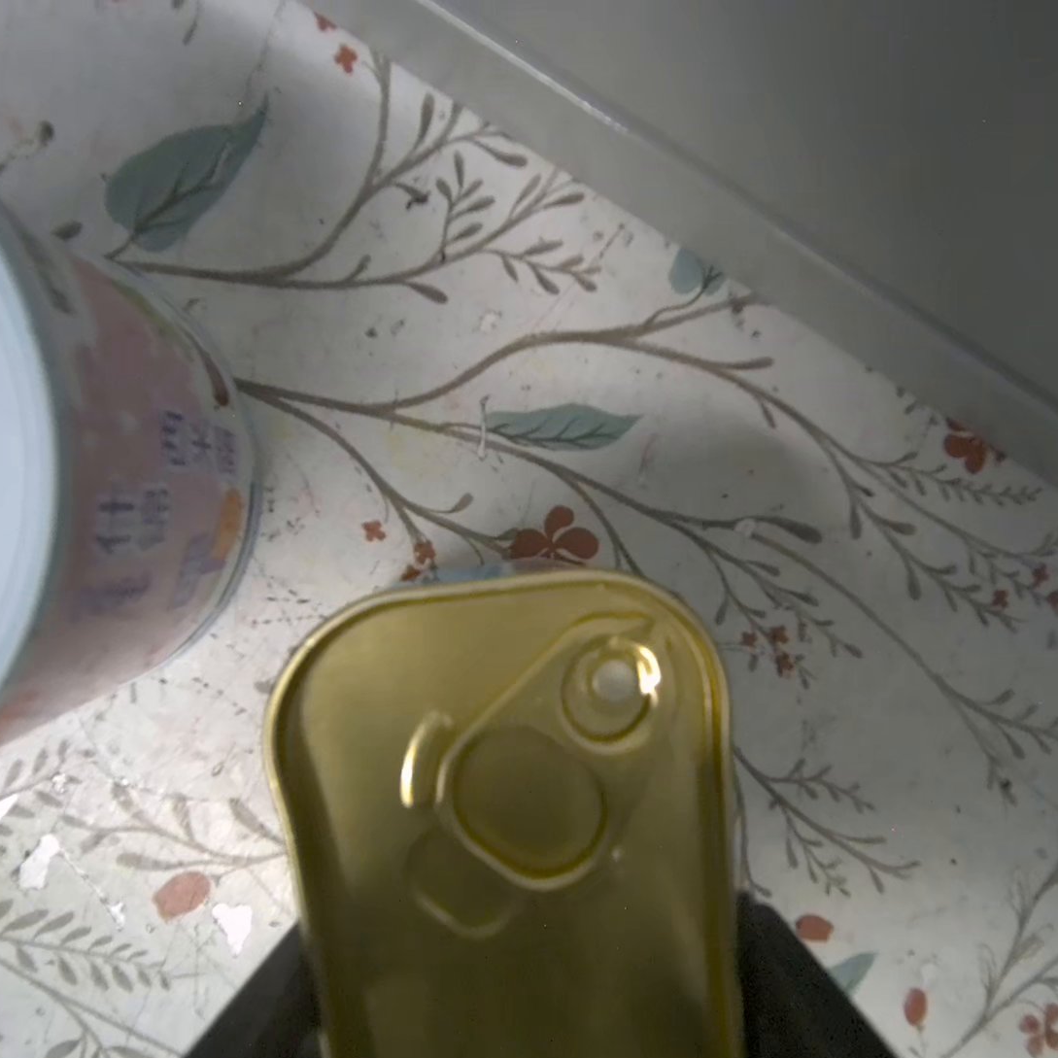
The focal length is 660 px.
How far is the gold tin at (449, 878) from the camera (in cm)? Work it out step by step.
True span ≈ 5.2 cm
Endpoints: (298, 886), (730, 864)
Span in pixels = √((730 - 298)² + (886 - 864)²) = 433 px
Distance from the camera = focal length × true span / span in pixels = 660 × 5.2 / 433 = 7.9 cm
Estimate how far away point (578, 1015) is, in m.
0.08
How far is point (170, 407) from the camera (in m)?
0.09
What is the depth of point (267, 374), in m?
0.12
